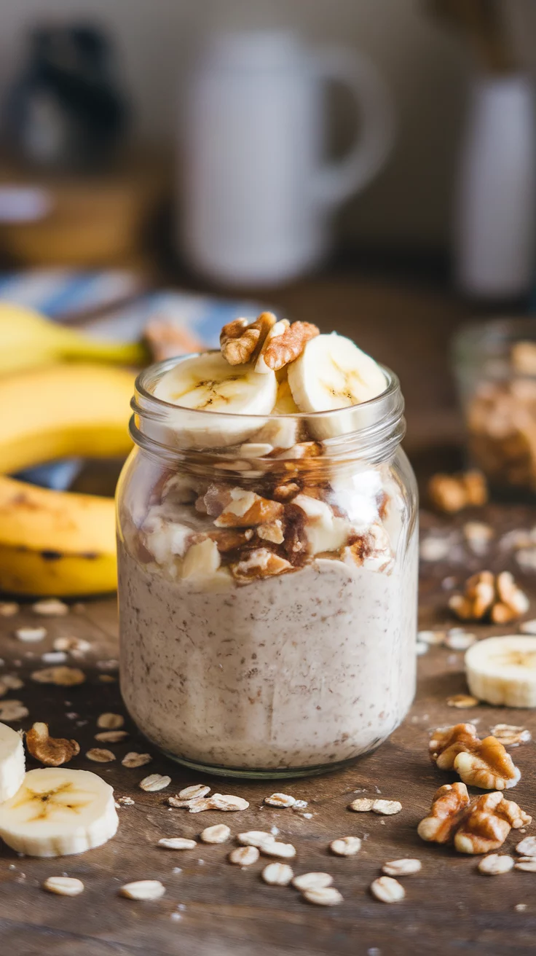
Measured across, the jar of overnight oats at 266,576 comes to 7 centimeters.
Measured across, the banana slice at 216,398 comes to 3 centimeters.
The banana slice at 216,398 has a depth from the camera of 43 centimeters.
